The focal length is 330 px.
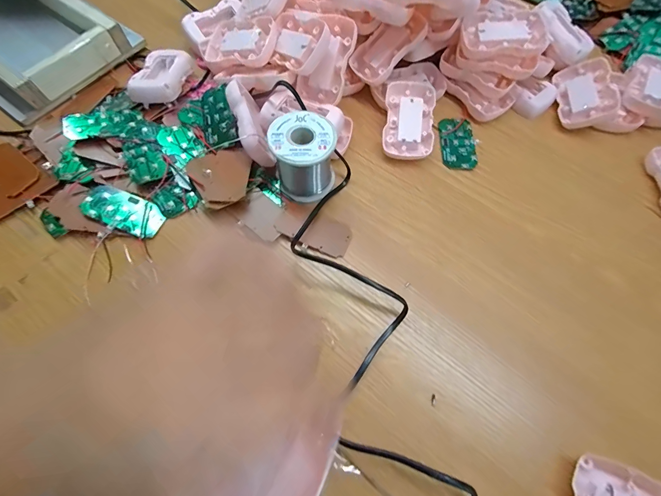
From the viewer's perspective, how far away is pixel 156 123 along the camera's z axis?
0.355 meters

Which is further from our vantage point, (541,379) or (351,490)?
(541,379)

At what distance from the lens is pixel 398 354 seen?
0.917 feet

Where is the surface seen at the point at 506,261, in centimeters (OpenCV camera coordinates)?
(17.0, 1.3, 31.7)

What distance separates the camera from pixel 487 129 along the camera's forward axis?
0.385 metres

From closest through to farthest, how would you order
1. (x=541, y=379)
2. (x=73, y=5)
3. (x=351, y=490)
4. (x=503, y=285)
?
(x=351, y=490)
(x=541, y=379)
(x=503, y=285)
(x=73, y=5)

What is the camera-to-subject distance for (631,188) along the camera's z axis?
13.96 inches

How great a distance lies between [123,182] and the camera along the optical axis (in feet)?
1.089

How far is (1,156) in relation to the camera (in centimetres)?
34.2

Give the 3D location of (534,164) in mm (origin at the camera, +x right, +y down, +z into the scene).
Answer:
(229, -94, 367)

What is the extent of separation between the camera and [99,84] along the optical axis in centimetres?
41.4

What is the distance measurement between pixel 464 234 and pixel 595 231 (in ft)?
0.410

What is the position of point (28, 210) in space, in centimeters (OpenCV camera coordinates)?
(-30.0, -3.7, 32.4)

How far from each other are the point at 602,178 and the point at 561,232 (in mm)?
103

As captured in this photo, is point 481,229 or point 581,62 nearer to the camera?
point 481,229

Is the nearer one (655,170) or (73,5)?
(655,170)

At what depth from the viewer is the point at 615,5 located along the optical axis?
452 mm

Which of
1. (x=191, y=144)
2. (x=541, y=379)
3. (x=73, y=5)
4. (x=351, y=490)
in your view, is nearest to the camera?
(x=351, y=490)

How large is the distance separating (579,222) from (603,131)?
15.2cm

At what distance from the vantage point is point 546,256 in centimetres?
31.4

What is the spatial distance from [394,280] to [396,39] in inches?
11.01

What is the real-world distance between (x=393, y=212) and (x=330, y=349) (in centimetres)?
15.4

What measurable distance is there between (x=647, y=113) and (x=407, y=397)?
1.375 ft
